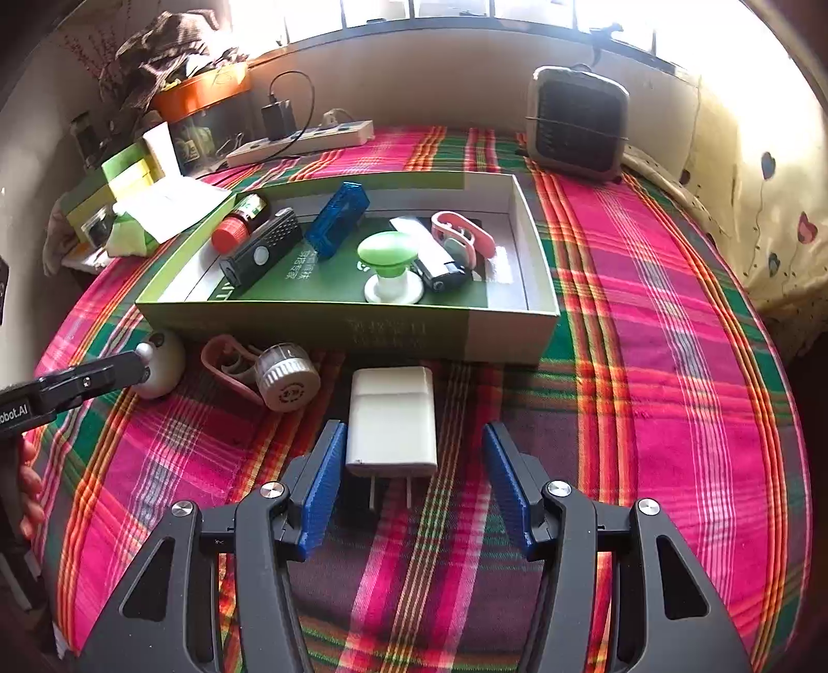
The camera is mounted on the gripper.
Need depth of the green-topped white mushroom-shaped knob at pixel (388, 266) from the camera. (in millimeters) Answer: About 150 mm.
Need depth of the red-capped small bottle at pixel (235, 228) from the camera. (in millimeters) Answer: About 209 mm.
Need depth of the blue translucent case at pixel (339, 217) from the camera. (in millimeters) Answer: About 202 mm.
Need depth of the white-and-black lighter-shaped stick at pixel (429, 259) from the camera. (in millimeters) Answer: About 181 mm.
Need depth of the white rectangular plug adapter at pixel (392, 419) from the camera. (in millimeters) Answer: About 113 mm.
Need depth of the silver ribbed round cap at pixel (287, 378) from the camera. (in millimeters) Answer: About 123 mm.
